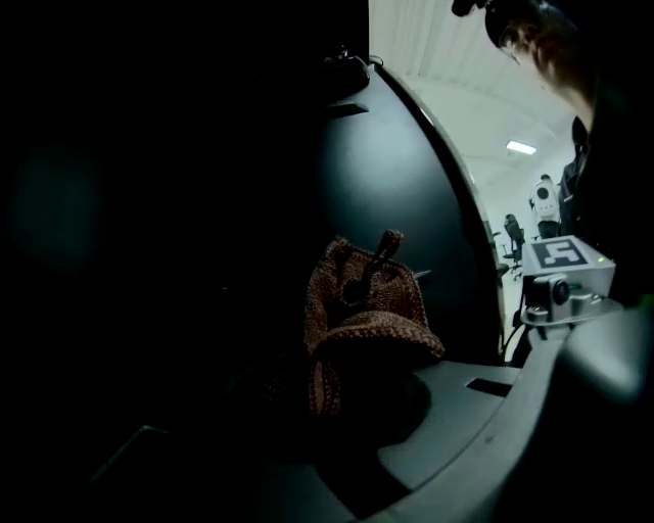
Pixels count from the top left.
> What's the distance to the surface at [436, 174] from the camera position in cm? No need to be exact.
14
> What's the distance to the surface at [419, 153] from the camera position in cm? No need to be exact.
14
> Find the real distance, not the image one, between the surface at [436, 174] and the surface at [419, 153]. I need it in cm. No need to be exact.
3
